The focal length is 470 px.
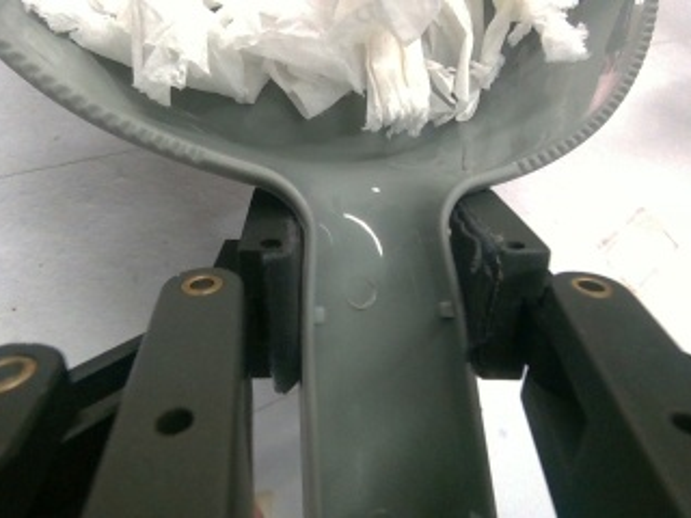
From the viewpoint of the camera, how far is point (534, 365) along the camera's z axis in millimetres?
80

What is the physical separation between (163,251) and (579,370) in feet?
0.388

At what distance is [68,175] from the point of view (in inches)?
5.62

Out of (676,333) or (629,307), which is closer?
(629,307)

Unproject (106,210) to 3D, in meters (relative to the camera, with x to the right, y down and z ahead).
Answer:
(-0.073, -0.015, 0.142)

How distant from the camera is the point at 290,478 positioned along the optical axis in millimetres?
127

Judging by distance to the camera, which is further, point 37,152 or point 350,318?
point 37,152

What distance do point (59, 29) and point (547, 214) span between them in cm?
17.7

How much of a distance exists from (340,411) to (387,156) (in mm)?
64

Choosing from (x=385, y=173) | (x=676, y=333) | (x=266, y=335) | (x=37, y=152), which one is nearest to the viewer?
(x=266, y=335)

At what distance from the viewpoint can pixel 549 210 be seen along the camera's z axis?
7.76 inches

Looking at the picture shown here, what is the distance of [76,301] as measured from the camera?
0.129 meters

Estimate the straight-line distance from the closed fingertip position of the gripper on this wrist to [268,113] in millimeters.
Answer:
40

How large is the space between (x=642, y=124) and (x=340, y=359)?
0.238 m

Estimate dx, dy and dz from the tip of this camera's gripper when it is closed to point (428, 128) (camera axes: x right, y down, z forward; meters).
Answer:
(0.018, -0.029, 0.013)

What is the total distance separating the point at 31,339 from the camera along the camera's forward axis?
12.1cm

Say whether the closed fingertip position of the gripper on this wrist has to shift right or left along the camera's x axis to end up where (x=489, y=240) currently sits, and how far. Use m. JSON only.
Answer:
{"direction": "right", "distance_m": 0.022}

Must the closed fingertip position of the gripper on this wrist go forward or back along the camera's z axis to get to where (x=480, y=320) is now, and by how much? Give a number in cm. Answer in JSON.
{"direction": "back", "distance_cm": 2.4}

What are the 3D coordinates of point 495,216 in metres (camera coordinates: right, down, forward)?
(0.029, -0.008, 0.092)

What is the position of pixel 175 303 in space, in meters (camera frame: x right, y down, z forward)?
(-0.026, 0.007, 0.072)

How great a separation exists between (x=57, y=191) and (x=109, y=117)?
0.073 m

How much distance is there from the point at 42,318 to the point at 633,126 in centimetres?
27.0

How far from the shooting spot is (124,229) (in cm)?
14.1

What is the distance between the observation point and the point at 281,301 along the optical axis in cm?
8.1

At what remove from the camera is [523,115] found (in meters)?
0.121

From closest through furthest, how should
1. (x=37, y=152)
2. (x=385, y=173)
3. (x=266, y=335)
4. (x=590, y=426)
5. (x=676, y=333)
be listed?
(x=590, y=426) → (x=266, y=335) → (x=385, y=173) → (x=37, y=152) → (x=676, y=333)

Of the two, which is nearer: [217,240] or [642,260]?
[217,240]
